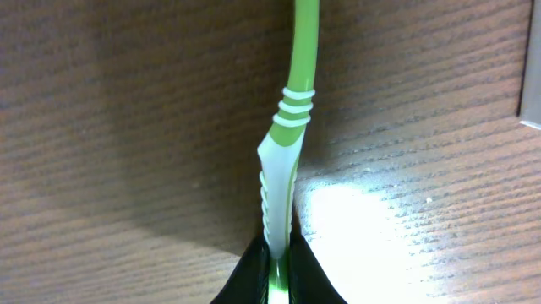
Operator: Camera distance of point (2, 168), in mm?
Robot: 83 millimetres
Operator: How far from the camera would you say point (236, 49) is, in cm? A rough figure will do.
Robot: 7 centimetres
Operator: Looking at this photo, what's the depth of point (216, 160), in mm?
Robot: 82 millimetres
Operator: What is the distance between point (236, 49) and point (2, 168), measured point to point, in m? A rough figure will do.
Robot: 0.08 metres
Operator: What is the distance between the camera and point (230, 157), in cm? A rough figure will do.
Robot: 8 centimetres
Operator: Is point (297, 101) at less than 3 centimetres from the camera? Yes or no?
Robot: no
